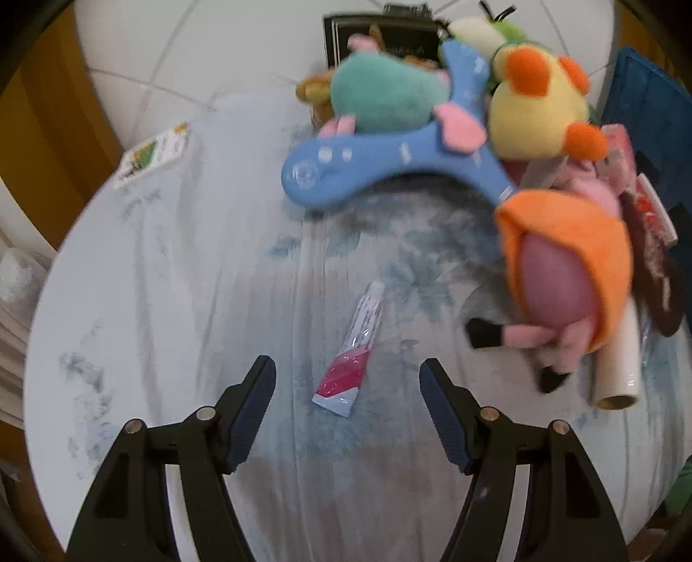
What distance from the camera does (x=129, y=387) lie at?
16.1 centimetres

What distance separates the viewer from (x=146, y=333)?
187 mm

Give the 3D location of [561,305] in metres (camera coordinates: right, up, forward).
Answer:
(0.134, -0.008, 0.124)

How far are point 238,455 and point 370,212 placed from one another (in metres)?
0.22

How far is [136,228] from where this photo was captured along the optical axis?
10.30 inches

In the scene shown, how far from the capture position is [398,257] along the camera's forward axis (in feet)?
0.69

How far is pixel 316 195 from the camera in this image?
19.3 centimetres

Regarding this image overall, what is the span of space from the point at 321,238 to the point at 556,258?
18.1 centimetres

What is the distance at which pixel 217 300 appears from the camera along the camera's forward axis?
20.0 centimetres

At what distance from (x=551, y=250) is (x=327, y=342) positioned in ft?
0.52

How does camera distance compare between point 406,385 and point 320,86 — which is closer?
point 406,385

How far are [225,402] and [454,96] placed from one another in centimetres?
27.0

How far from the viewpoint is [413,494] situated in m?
0.12

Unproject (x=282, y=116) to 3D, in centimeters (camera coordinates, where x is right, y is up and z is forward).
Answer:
(-10.7, 30.3, 37.8)

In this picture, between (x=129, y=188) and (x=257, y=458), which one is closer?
(x=257, y=458)

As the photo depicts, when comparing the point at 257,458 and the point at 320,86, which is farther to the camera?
the point at 320,86

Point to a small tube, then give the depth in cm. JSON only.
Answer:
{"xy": [351, 351], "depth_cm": 17.1}

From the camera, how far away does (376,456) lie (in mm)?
138
